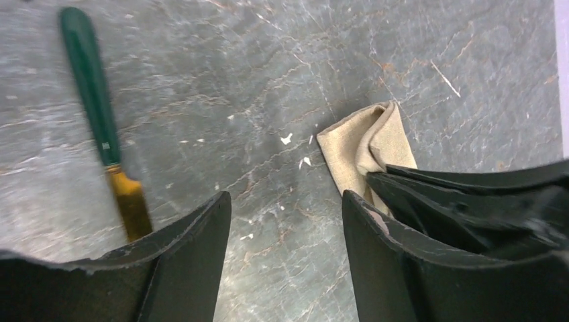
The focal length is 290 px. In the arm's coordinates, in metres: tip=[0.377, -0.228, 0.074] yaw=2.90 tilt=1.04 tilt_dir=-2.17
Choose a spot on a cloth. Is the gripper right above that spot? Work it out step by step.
Cloth: at (364, 142)
Spot straight below the gripper: (239, 193)
Error right in the picture ≈ 0.079 m
Error up in the picture ≈ 0.036 m
Picture right, in the arm's axes = (cos(yaw), sin(yaw)) = (cos(2.90), sin(2.90)) = (-0.971, 0.239)
Picture up, in the arm's axes = (-sin(yaw), cos(yaw)) = (-0.239, -0.971)
Move = error right × picture right + error up × picture up = 0.079 × (-0.971, 0.239) + 0.036 × (-0.239, -0.971) = (-0.085, -0.016) m
New position = tip + move = (0.377, -0.228) + (-0.085, -0.016) = (0.292, -0.244) m
Distance to move = √((-0.085)² + (-0.016)²) = 0.086 m
Lined up (within 0.02 m)? 0.086 ≥ 0.02, so no
